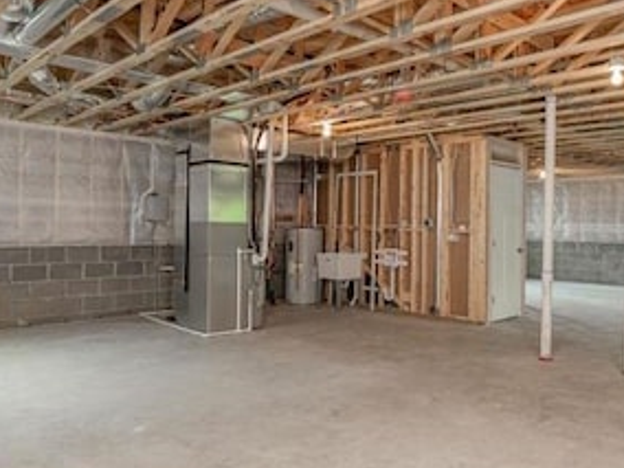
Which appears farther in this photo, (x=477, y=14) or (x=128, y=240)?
(x=128, y=240)

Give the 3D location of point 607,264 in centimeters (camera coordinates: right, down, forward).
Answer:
(631, 65, 1138)

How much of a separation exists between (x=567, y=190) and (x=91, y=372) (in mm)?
10519

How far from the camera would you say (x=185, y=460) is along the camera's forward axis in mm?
2936

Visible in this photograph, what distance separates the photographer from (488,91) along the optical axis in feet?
15.9

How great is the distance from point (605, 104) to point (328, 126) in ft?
9.92

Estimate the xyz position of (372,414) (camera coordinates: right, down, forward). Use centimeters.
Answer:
(41, 115, 358)

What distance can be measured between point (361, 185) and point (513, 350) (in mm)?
3790

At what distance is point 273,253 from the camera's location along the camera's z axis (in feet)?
28.9

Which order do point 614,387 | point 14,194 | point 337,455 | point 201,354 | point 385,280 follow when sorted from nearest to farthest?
point 337,455 → point 614,387 → point 201,354 → point 14,194 → point 385,280

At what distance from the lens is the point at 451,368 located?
4.70m

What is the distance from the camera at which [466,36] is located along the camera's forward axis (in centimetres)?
377

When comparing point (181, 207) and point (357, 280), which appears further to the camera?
point (357, 280)

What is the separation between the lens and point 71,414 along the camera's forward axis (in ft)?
12.1

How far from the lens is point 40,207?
22.4ft

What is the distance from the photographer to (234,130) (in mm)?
6180

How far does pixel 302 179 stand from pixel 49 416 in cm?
606

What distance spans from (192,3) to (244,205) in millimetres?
2633

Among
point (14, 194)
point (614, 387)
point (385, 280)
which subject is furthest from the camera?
point (385, 280)

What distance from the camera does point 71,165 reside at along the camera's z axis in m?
7.02

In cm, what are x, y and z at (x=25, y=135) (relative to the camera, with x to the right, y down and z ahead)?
(-320, -113, 669)

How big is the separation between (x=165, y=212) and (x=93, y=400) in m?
4.00

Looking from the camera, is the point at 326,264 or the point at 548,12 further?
the point at 326,264
